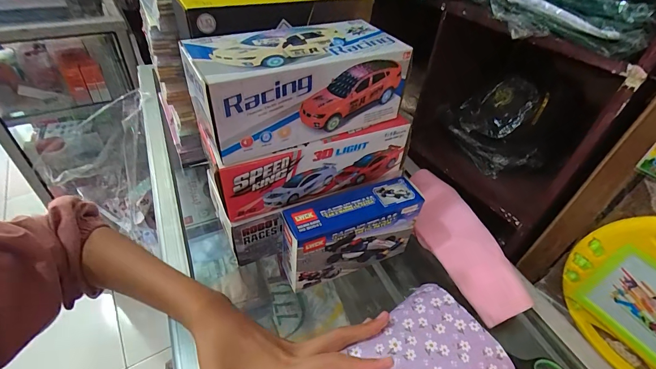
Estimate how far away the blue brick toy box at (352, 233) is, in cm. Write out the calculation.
Endpoints: (281, 253), (423, 204)
Real size ≈ 16.4 cm
Size in pixels = √((423 - 281)² + (253 - 204)²) = 150 px
Focal length ≈ 330 px
Depth = focal length · real size / size in pixels = 330 · 16.4 / 150 = 36.1 cm
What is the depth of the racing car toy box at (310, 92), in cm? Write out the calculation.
Endpoints: (185, 80), (412, 53)
Real size ≈ 21.7 cm
Size in pixels = √((412 - 185)² + (80 - 53)²) = 229 px
Depth = focal length · real size / size in pixels = 330 · 21.7 / 229 = 31.3 cm
